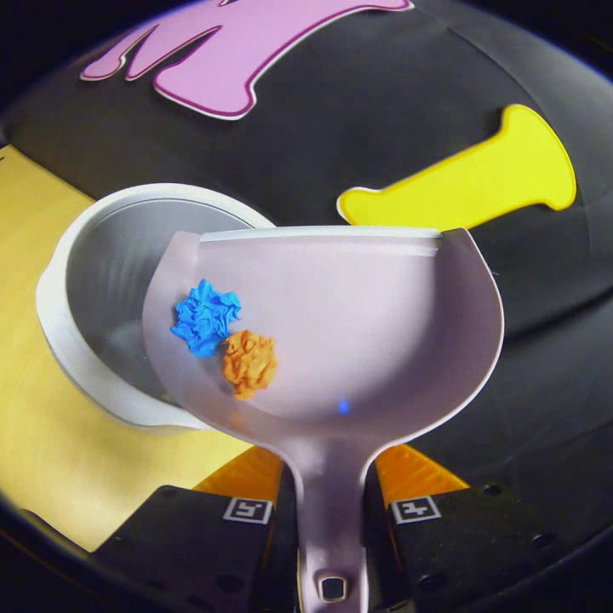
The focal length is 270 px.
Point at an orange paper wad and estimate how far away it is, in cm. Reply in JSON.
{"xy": [250, 363], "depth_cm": 14.6}
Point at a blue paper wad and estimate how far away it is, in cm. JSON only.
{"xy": [205, 316], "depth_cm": 15.4}
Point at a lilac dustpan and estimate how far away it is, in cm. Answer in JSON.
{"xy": [370, 333], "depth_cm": 16.3}
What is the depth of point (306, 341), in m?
0.161
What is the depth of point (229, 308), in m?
0.163
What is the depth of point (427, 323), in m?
0.164
